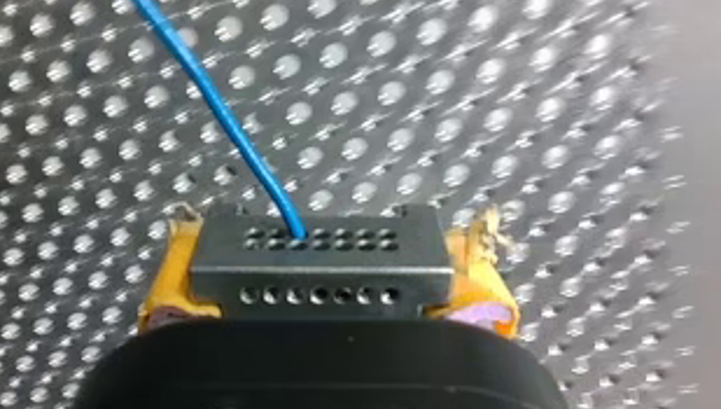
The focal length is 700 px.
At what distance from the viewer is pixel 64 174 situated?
319mm

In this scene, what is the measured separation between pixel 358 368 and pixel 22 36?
27.4cm

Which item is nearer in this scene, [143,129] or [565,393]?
[143,129]

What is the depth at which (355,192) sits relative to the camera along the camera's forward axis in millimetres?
305

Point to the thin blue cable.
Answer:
(192, 66)

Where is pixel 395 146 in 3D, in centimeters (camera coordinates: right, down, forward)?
(1.5, -2.5, 29.4)

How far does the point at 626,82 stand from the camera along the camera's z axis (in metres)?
0.27

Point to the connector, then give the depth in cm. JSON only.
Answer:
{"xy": [316, 262], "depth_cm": 11.6}

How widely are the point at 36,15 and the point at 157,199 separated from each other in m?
0.09

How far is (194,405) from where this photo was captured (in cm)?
7.6

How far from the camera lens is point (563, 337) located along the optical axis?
1.051ft

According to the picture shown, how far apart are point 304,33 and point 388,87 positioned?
0.132 feet

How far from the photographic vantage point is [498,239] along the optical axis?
0.30m

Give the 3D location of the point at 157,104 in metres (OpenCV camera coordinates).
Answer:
(-0.088, -0.044, 0.299)

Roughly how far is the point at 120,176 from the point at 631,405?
0.26 metres

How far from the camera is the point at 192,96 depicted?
0.30 m

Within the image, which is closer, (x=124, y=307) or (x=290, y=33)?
(x=290, y=33)

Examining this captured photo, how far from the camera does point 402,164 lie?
0.30 meters

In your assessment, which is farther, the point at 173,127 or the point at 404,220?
the point at 173,127
